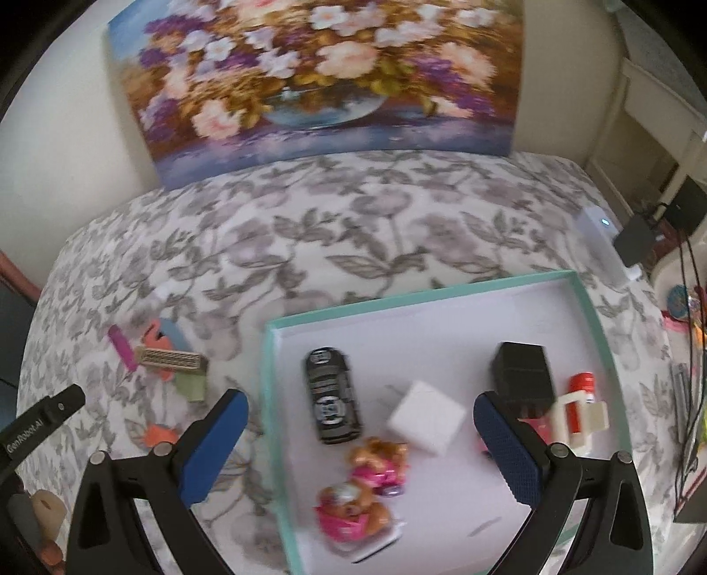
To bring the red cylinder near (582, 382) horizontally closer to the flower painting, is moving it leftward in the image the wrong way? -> No
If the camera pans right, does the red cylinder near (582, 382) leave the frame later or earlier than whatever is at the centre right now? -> Later
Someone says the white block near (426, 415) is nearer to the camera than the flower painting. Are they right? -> Yes
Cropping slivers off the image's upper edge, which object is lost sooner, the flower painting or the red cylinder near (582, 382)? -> The flower painting
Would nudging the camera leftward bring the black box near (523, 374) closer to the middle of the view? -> No
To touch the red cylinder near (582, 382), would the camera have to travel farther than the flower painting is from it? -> No
